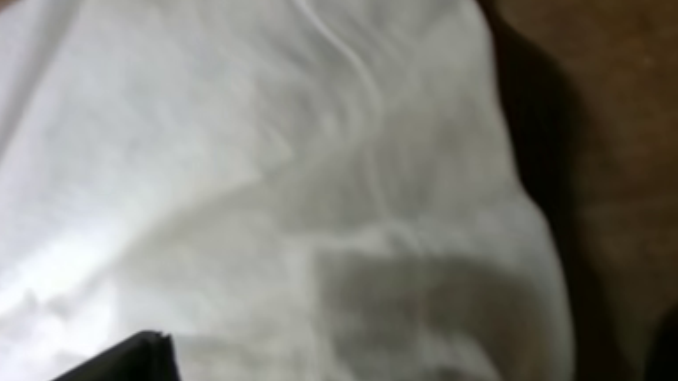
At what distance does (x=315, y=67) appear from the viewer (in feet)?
0.363

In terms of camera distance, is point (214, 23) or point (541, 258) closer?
point (541, 258)

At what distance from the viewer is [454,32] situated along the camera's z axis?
95 mm

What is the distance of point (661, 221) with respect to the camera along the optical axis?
8.5 centimetres

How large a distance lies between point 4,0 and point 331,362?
0.470ft

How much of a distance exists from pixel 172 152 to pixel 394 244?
2.54 inches

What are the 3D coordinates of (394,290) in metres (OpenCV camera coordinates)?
(0.011, 0.019, 0.113)

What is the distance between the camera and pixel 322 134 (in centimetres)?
11.4

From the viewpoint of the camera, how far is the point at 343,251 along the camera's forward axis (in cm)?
11.8

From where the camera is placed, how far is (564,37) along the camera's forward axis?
0.085 metres

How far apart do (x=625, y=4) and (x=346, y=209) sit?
2.47 inches

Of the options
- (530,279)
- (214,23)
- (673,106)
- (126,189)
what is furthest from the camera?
(126,189)

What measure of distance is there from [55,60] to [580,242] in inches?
5.77

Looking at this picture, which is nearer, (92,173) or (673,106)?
(673,106)

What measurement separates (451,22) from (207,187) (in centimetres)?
7.2

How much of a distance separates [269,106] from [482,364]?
0.066m

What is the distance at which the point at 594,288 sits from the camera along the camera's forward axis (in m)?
0.095

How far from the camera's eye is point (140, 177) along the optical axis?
155 millimetres

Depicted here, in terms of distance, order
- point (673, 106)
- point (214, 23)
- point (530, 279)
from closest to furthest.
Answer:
1. point (673, 106)
2. point (530, 279)
3. point (214, 23)

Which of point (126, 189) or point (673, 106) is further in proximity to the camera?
point (126, 189)

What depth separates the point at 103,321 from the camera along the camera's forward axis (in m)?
0.179

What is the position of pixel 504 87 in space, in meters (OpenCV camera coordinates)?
(0.028, -0.017, 0.094)

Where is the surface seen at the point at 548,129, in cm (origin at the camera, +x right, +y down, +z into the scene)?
(3.5, -1.0, 9.1)
